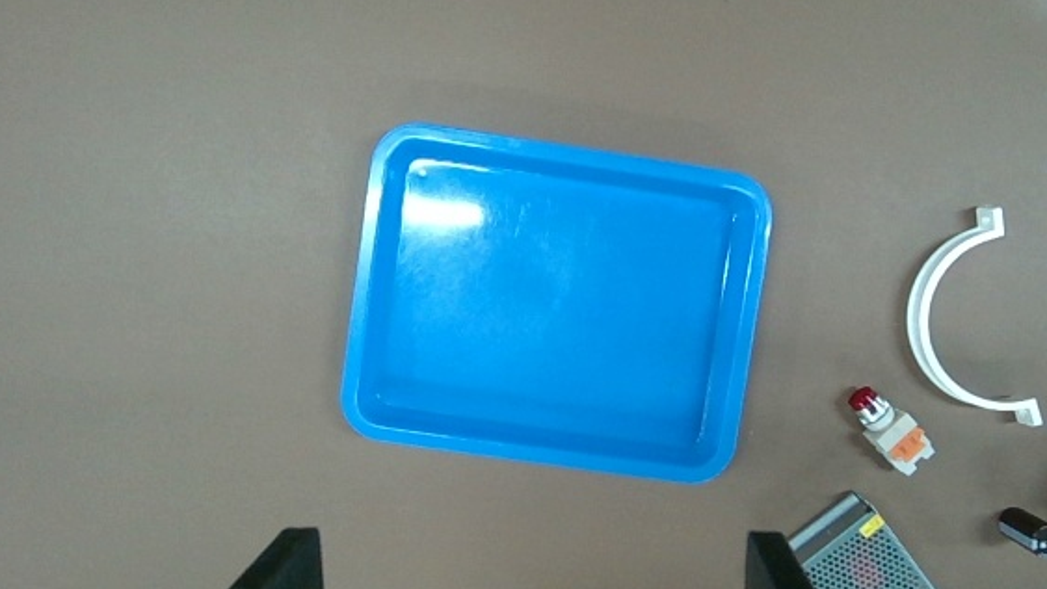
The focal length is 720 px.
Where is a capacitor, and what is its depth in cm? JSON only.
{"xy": [1031, 534], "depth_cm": 61.5}
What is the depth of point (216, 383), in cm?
61.8
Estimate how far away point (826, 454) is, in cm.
64.7
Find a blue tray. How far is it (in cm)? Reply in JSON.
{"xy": [556, 300], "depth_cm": 62.6}
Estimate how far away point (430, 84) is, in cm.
61.3
